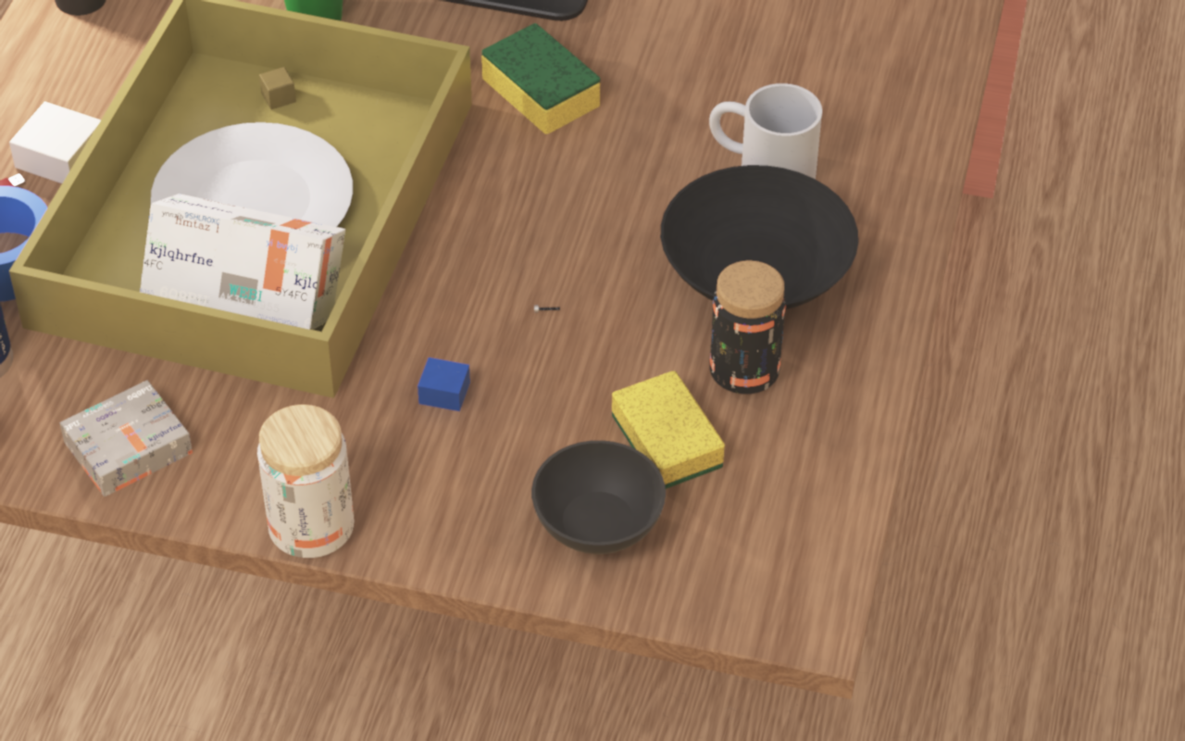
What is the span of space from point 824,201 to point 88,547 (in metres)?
1.22

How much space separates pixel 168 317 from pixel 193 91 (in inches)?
14.27

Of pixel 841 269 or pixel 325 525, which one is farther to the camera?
pixel 841 269

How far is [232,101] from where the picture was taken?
2524 mm

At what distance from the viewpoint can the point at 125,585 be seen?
3.14 metres

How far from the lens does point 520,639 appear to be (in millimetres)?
3094

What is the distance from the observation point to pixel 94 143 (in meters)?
2.38

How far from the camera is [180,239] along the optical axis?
2.28 metres

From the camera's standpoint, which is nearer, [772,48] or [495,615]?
[495,615]

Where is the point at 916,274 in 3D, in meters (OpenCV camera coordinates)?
(0.301, -0.089, 2.376)

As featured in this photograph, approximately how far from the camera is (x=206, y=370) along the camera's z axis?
2.29m

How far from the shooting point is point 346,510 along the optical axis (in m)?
2.13

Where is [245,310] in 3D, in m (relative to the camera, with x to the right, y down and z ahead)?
(-0.309, -0.053, 2.279)

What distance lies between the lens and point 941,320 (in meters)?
3.45

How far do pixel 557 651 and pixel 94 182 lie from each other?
37.69 inches

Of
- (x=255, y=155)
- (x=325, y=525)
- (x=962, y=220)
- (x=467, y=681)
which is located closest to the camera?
(x=325, y=525)

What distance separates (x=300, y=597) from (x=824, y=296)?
1.02 m
